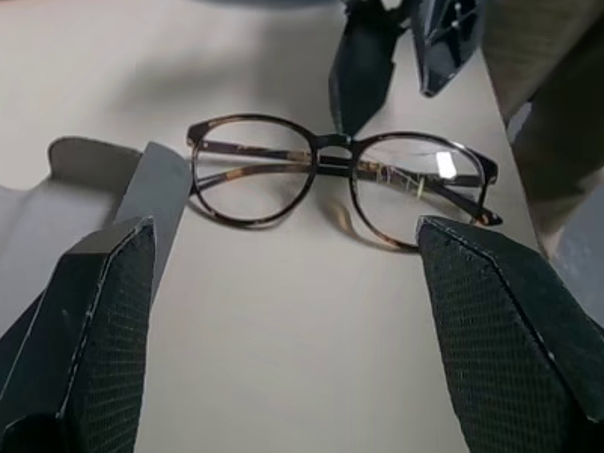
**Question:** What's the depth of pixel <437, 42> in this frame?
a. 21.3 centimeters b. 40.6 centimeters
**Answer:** a

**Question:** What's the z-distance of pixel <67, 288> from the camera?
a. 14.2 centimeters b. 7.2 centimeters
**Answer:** b

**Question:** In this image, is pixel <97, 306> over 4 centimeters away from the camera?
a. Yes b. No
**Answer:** a

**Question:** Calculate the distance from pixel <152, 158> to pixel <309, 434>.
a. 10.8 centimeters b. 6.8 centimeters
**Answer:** a

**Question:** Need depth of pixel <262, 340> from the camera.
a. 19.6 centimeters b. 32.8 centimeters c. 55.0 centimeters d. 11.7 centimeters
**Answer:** a

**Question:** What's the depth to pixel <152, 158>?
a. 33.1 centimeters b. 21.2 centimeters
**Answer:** b

